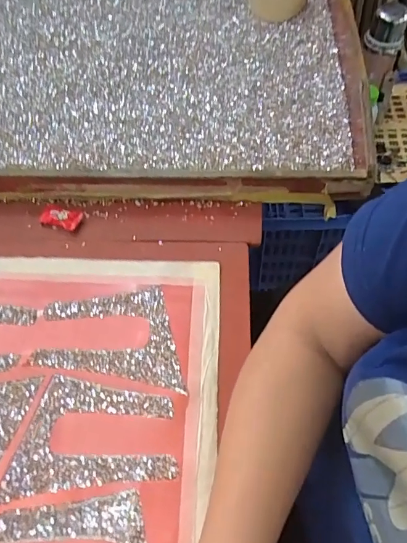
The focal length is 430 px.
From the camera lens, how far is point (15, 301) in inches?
18.15

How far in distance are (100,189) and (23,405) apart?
250 millimetres

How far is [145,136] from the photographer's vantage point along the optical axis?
57.4 centimetres

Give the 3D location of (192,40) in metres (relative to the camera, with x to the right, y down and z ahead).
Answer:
(-0.017, -0.354, 0.665)

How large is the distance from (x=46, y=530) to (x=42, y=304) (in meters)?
0.210

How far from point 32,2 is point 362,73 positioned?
0.567 metres

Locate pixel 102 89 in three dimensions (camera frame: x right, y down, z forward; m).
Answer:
(-0.142, -0.254, 0.608)

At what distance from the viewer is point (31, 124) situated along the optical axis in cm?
59.1

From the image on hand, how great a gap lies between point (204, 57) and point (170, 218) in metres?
0.288

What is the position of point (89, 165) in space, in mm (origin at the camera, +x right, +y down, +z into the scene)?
(-142, -132, 538)

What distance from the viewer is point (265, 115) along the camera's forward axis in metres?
0.564

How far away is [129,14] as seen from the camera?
28.13 inches

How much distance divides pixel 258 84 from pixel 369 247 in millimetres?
398

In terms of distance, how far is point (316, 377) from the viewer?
1.029ft

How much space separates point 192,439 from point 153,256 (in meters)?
0.199

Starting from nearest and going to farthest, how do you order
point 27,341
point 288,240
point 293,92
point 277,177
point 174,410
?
point 174,410 → point 27,341 → point 277,177 → point 293,92 → point 288,240

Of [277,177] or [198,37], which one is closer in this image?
[277,177]

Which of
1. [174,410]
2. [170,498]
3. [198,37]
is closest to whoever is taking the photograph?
[170,498]

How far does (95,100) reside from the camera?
0.597 meters

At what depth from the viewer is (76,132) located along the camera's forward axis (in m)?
0.580

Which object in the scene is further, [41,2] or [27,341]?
[41,2]

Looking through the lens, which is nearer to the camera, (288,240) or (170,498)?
(170,498)

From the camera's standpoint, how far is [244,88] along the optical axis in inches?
22.97
